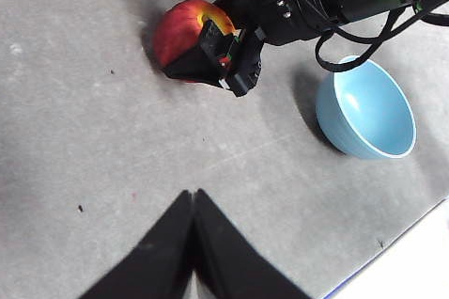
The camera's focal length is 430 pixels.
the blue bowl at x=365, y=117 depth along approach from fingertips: 37.2 centimeters.
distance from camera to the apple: 36.5 centimeters.
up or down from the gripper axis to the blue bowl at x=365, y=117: Down.
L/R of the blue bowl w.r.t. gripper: Right.
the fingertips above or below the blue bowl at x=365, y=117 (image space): Below.
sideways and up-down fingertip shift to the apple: 1.2 centimeters to the left, 0.2 centimeters up.
